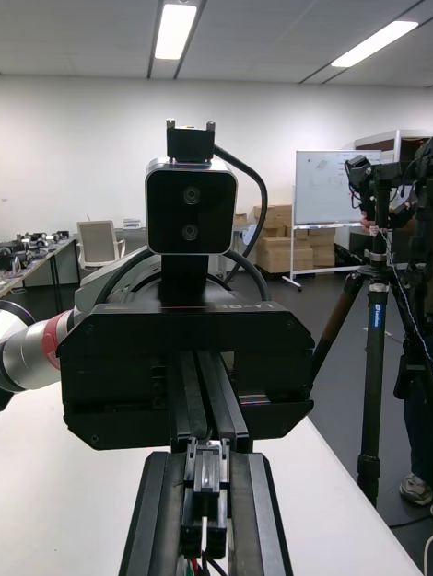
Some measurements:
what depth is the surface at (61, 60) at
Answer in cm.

approx. 421.0 centimetres

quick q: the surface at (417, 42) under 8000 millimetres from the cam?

yep

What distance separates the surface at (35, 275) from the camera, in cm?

approx. 498.5 centimetres

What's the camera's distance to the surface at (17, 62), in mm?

approx. 4215 millimetres

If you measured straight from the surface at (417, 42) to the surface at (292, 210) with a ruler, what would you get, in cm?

approx. 235.6 centimetres

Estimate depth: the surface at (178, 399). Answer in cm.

approx. 13.0 centimetres

